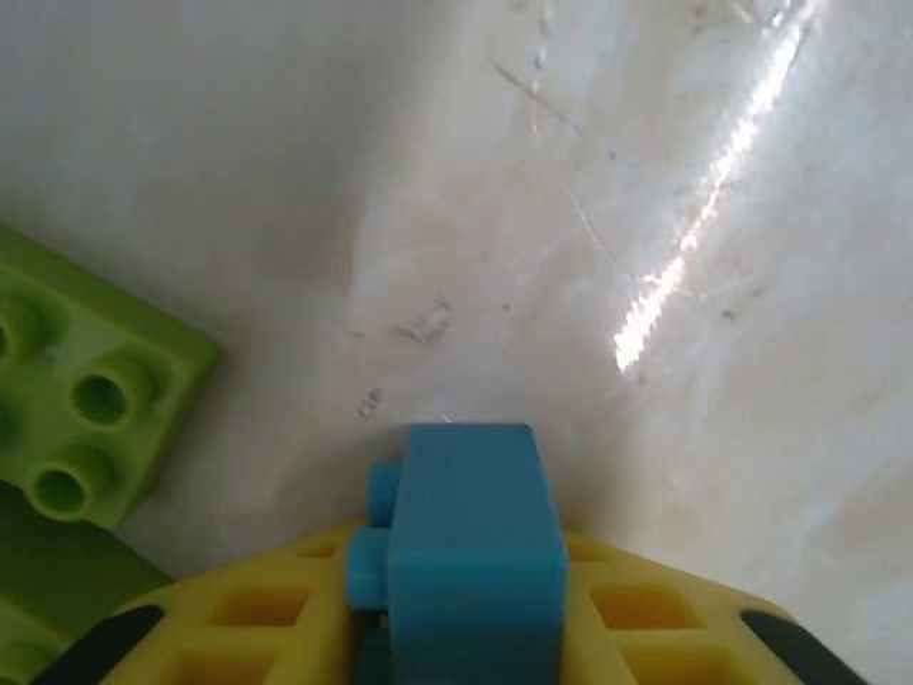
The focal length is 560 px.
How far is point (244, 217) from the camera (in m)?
0.08
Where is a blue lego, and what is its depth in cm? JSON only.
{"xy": [477, 564], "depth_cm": 5.9}
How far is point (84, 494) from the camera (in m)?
0.08
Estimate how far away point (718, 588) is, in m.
0.07
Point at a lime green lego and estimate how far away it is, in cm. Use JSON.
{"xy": [103, 374], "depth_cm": 7.2}
